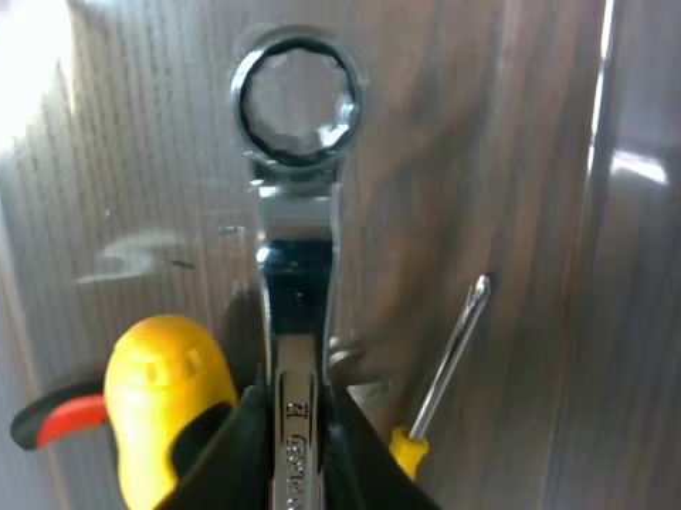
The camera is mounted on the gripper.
Input: How far does the camera sit from the point at (352, 325)? Report lengths in centimetres. Roughly is fine. Say it as you would aloud.
Output: fourteen centimetres
Input: how far is it the point at (456, 206) to the point at (630, 20)
Report lengths in centimetres. Roughly is fine. Say it as you would aloud.
Output: six centimetres
Input: Find the distance between the point at (447, 475) and the point at (39, 282). Report lengths in centimetres. Roughly is fine. Say it as you would aloud.
Output: fourteen centimetres
Input: i need the depth for the point at (447, 475)
Report lengths in centimetres. Roughly is fine. Say it as you would aloud.
Output: sixteen centimetres
Input: What's the depth of the point at (39, 282) in this frame? Report lengths in centimetres. Roughly is fine. Say it as you would aloud.
Output: thirteen centimetres
Input: How far does the point at (630, 20) lie from the point of view of this shot? Report lengths in centimetres. Roughly is fine. Say it as you would aloud.
Output: twelve centimetres
